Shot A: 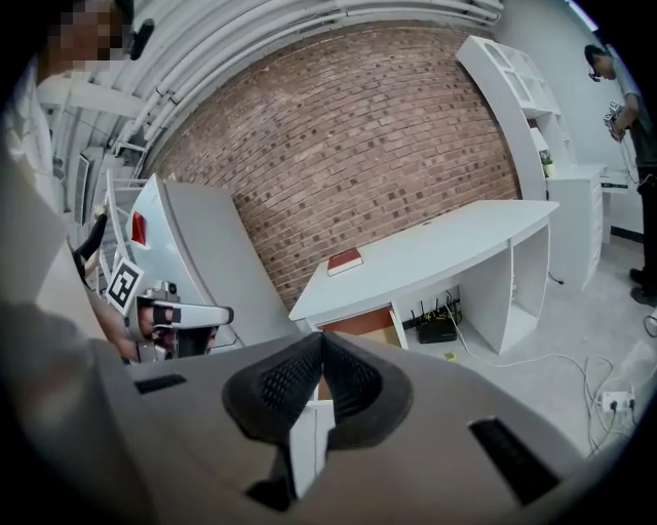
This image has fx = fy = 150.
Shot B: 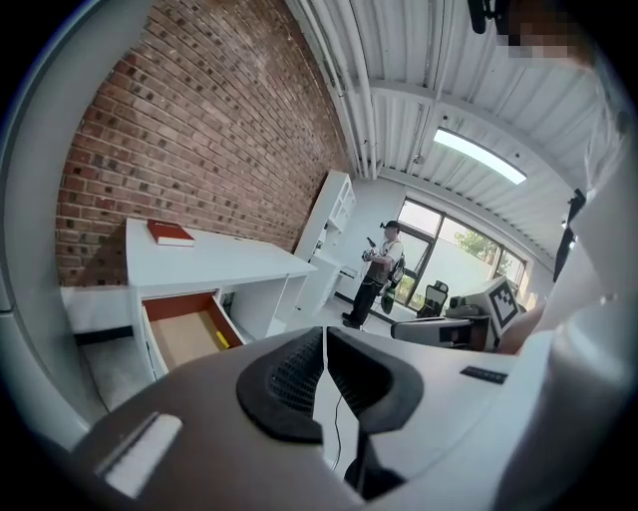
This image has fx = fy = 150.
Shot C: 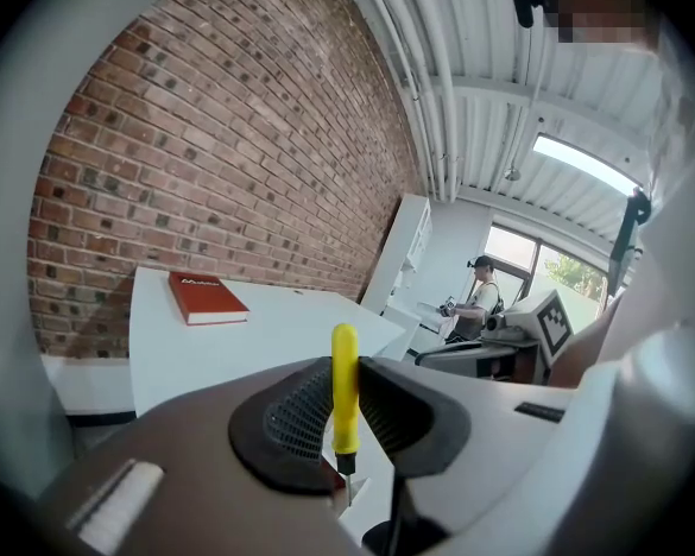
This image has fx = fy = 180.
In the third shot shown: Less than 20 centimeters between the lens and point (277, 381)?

Yes.

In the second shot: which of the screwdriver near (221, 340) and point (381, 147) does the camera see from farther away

Point (381, 147).

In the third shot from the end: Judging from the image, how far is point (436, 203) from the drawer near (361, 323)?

~90.4 centimeters.

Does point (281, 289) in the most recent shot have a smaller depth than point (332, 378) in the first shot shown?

No.

